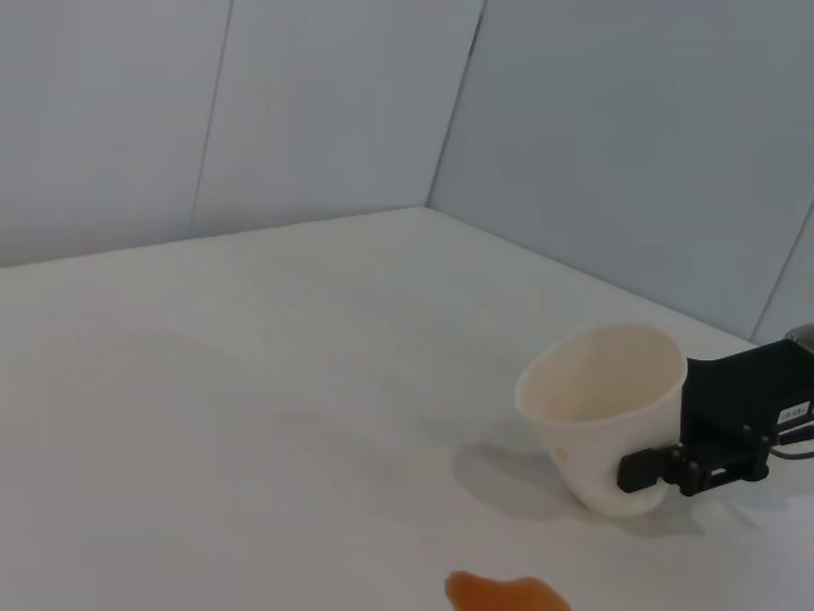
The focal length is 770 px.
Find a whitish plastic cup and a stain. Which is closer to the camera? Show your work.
Whitish plastic cup: at (600, 395), depth ≈ 42.1 cm
Stain: at (471, 592), depth ≈ 32.1 cm
Compare the depths: 32.1 < 42.1
Closer to the camera: stain
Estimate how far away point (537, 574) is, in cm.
34.6
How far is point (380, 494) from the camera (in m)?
0.364
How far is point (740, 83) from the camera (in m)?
0.764
